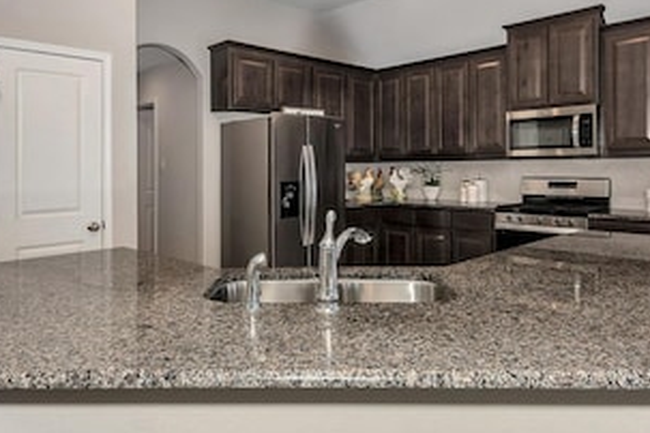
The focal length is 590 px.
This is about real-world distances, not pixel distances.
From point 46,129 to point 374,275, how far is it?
2516 millimetres

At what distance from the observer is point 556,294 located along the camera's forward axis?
166cm

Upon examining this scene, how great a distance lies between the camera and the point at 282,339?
4.08 feet

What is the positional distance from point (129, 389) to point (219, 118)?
4.32 m

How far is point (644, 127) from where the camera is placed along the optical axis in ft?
12.8

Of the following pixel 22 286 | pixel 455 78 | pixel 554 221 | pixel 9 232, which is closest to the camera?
pixel 22 286

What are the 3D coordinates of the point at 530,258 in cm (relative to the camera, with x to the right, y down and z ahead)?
(79, 16, 229)

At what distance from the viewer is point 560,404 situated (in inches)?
47.0

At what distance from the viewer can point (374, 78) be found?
5.84 meters

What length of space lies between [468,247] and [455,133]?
1.01 metres

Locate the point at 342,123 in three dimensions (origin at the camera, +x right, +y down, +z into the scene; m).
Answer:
(0.16, -0.88, 5.47)

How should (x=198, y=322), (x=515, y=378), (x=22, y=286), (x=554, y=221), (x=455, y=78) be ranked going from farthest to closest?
(x=455, y=78), (x=554, y=221), (x=22, y=286), (x=198, y=322), (x=515, y=378)

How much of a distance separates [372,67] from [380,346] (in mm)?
5260

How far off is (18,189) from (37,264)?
56.0 inches

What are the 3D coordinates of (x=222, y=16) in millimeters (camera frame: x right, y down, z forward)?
(-943, -1839, 5285)

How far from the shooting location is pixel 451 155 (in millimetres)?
5165

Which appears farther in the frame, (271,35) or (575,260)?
(271,35)

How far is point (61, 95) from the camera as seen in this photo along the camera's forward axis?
11.8 ft

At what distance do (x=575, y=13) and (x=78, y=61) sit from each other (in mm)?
3404

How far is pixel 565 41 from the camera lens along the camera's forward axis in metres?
4.23

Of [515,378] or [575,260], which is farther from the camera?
[575,260]

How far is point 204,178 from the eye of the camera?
522cm
